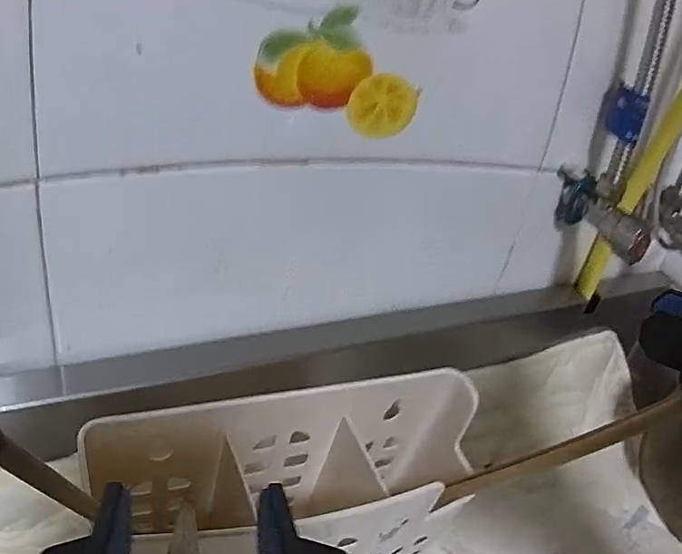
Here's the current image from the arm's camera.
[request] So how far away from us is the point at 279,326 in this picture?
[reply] 34.6 cm
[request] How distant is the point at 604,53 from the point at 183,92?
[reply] 31.4 cm
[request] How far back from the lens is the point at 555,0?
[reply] 31.6 cm
